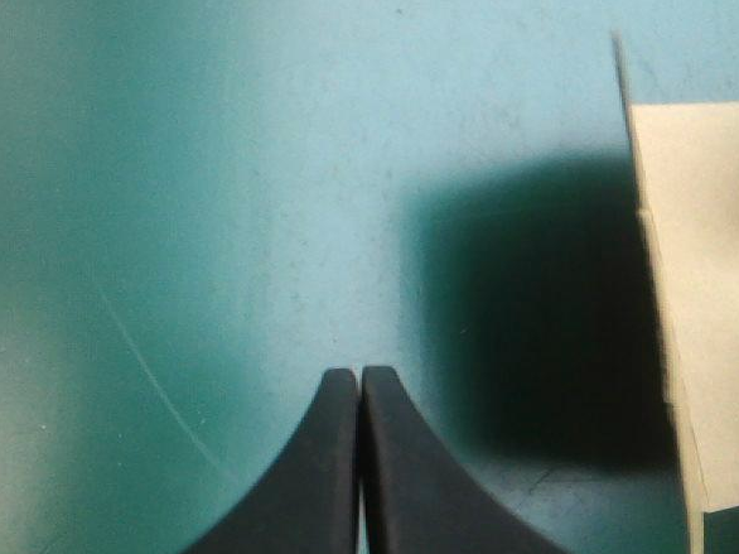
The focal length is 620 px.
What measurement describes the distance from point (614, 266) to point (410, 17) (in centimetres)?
16.2

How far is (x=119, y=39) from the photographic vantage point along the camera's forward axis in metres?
0.270

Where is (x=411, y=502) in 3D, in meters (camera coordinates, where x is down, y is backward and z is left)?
(0.026, -0.075, -0.005)

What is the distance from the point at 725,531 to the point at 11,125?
0.377m

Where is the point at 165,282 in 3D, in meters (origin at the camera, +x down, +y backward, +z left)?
(0.002, -0.263, 0.086)

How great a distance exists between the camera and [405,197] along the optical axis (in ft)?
0.970

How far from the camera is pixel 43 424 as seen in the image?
24.5 cm

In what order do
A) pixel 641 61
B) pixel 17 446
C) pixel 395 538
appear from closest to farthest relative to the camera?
1. pixel 395 538
2. pixel 17 446
3. pixel 641 61

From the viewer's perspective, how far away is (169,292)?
0.862 feet

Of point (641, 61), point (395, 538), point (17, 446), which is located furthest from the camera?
point (641, 61)

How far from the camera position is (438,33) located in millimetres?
311

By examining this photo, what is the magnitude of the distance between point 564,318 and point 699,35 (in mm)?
185

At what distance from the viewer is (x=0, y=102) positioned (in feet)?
0.833

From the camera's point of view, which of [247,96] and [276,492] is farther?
[247,96]

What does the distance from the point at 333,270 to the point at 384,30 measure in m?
0.123

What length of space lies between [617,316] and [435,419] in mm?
108

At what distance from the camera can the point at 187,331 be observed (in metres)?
0.263

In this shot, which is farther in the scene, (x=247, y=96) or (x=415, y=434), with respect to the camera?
(x=247, y=96)

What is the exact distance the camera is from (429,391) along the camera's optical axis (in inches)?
11.29

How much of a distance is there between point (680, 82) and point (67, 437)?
34.9 centimetres

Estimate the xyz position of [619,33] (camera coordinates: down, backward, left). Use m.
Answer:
(-0.132, -0.339, -0.136)

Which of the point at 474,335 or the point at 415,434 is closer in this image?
the point at 415,434

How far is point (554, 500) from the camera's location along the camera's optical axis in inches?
11.65
